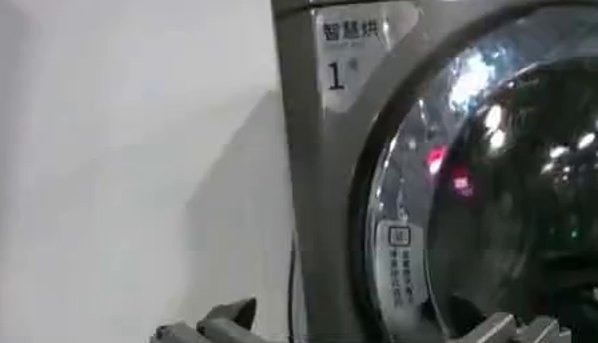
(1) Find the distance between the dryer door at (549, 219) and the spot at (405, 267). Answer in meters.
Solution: 0.225 meters
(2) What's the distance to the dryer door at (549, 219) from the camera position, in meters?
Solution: 0.545 meters
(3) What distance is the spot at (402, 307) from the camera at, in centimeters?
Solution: 46.8 centimeters
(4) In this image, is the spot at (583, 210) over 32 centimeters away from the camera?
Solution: yes
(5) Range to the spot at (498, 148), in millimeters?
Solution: 551 millimeters
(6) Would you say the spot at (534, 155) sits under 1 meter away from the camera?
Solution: yes
